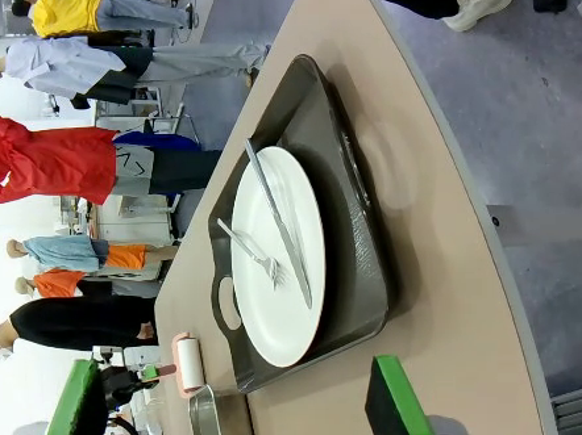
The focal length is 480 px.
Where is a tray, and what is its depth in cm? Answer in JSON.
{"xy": [364, 276], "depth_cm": 41.9}
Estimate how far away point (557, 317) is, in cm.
104.1
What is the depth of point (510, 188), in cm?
118.9
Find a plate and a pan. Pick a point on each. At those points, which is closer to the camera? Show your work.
Plate: at (271, 329), depth ≈ 58.2 cm
Pan: at (221, 427), depth ≈ 67.6 cm
Comparison: 58.2 < 67.6
Answer: plate
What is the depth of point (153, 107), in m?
4.68
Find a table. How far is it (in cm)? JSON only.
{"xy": [456, 301], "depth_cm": 32.1}
